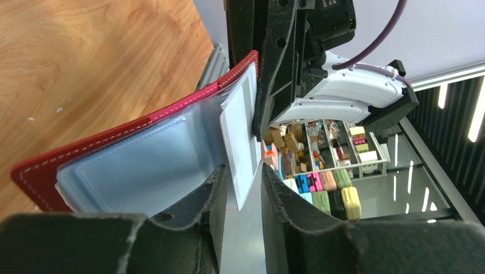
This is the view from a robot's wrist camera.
Check: the red cover at 34,172 lies to the left of the end effector? Yes.
How far from the camera would you say the red cover at 34,172 is? (Unit: centimetres) Roughly is fine. 10
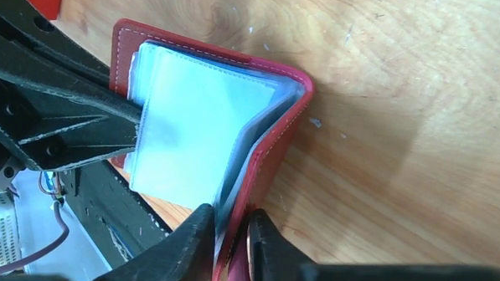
Check: the red cover at 132,33 lies to the left of the end effector? Yes.
How far from the camera would you say the red cover at 132,33 is? (Unit: centimetres) Roughly is fine. 14
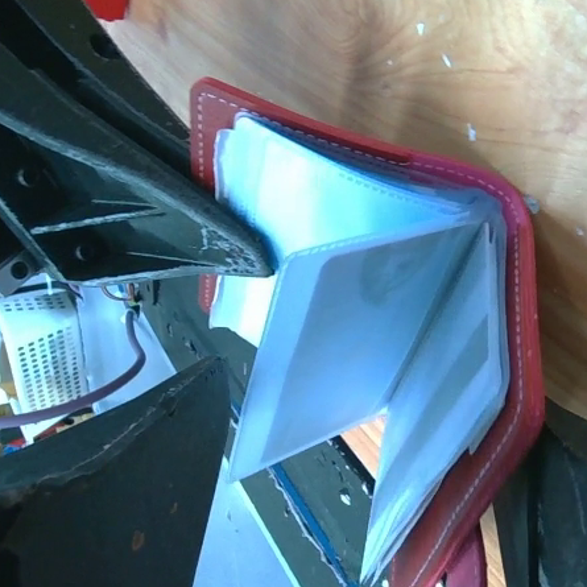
Check: the red cover at 429,556 lies to the left of the end effector? No.
How far from the camera would you say the red cover at 429,556 is? (Unit: centimetres) Roughly is fine. 13
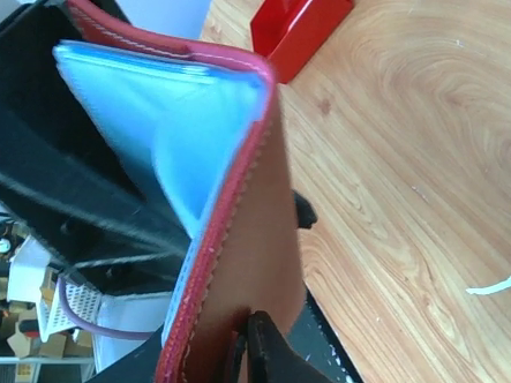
Check: the red block at 307,7 lies to the left of the end effector? No.
How far from the camera would you say the thin red leather at 246,272 is? (Unit: centimetres) Roughly is fine. 13
